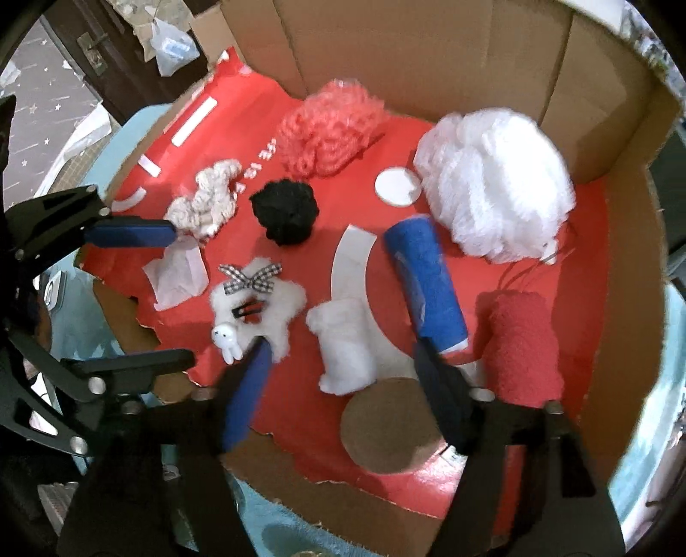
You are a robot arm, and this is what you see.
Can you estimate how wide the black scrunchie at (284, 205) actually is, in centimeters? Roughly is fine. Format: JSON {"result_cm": 4}
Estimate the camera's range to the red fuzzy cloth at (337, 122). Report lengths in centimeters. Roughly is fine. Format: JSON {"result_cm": 14}
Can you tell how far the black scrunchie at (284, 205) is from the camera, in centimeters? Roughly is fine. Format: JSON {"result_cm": 14}
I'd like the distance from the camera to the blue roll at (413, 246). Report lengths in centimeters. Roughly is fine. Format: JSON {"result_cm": 14}
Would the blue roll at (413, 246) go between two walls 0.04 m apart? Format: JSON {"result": true}
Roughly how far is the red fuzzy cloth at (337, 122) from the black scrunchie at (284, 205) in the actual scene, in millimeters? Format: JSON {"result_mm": 59}
